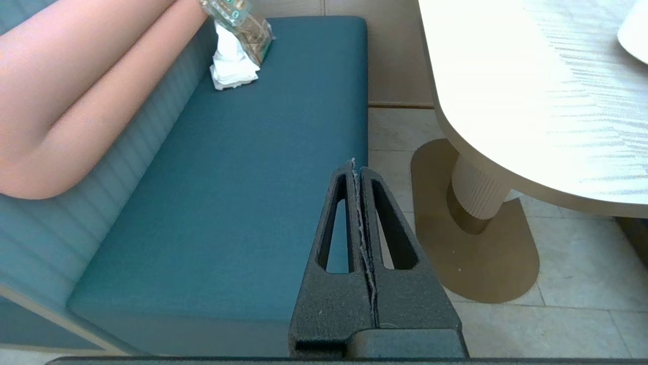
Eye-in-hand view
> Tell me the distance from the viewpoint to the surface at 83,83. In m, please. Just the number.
0.566
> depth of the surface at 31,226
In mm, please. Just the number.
548
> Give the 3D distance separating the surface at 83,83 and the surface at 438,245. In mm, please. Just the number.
1034
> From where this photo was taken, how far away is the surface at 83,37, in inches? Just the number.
22.1
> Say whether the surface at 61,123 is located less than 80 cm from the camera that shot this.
Yes.
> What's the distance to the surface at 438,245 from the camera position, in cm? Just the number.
110.5
